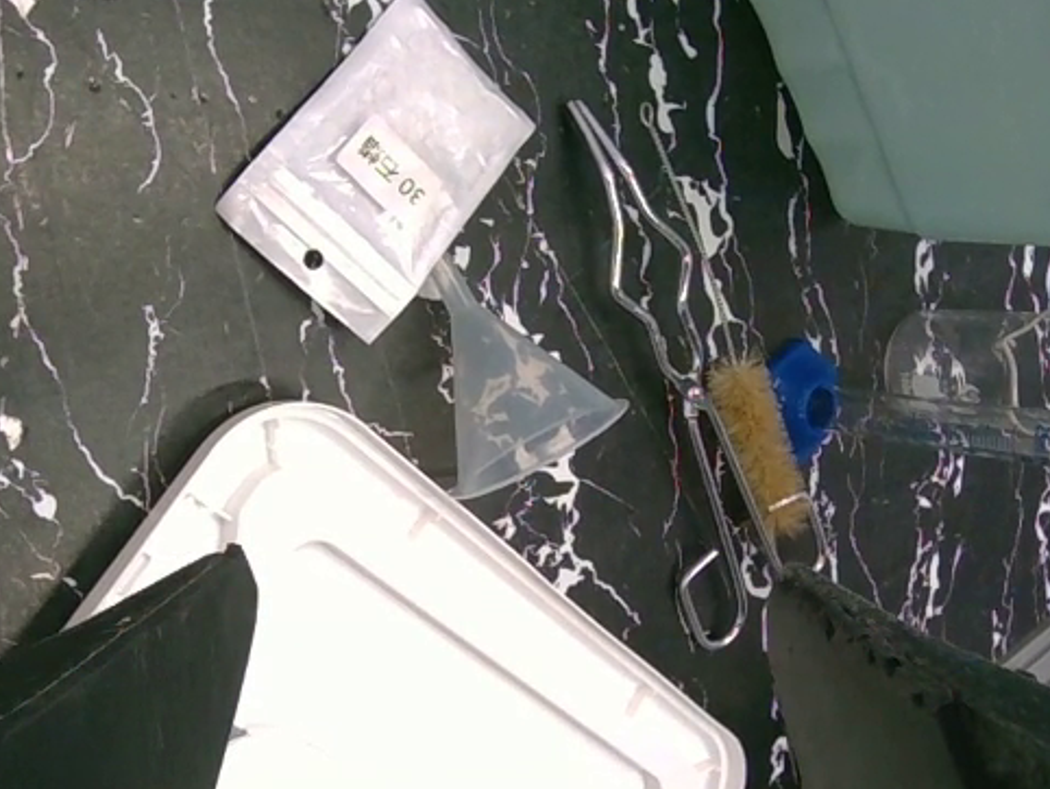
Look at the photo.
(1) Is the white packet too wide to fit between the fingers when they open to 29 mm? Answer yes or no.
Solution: yes
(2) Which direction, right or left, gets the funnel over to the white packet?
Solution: left
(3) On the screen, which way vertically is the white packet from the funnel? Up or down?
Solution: up
